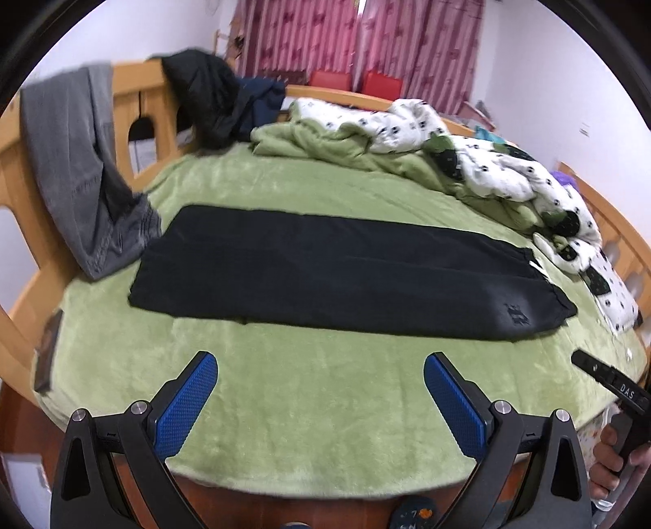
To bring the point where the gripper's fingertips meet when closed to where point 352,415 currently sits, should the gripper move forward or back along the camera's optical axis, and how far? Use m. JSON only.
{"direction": "forward", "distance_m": 0.121}

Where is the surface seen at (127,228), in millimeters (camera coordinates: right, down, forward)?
(-403, -111, 392)

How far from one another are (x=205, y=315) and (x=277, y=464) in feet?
0.690

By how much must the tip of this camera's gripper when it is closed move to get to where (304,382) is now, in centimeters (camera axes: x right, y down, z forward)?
(-2.0, 8.1, 14.2)

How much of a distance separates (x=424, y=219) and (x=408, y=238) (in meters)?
0.146

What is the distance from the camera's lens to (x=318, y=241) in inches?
18.42

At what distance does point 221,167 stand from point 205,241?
0.410 metres

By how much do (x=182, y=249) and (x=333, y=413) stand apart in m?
0.318

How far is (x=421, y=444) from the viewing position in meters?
0.231

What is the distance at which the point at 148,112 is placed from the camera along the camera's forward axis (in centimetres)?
44.7

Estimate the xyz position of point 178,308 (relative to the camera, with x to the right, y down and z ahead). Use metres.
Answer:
(-0.199, 0.036, 0.305)

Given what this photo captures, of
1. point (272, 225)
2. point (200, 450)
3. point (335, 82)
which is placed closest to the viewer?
point (200, 450)

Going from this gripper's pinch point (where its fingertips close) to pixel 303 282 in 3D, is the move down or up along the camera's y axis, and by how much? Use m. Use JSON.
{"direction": "up", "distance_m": 0.034}

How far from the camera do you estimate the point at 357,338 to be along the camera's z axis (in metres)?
0.327

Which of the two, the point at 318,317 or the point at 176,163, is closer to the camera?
the point at 318,317

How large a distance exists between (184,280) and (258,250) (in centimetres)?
12.5

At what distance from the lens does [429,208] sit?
67.4 cm

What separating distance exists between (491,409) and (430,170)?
89.5 cm

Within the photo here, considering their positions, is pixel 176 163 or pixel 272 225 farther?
pixel 176 163

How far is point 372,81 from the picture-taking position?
1627 millimetres

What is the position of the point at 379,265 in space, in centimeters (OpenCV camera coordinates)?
(9.5, -2.8, 40.6)

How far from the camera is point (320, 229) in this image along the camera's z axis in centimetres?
49.3

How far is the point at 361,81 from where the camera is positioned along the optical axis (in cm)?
171.0

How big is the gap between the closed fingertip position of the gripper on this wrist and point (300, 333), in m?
0.193

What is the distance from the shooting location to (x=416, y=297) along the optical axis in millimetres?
371

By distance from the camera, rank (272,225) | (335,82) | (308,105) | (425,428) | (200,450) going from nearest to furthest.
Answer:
(200,450) < (425,428) < (272,225) < (308,105) < (335,82)

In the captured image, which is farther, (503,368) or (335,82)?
(335,82)
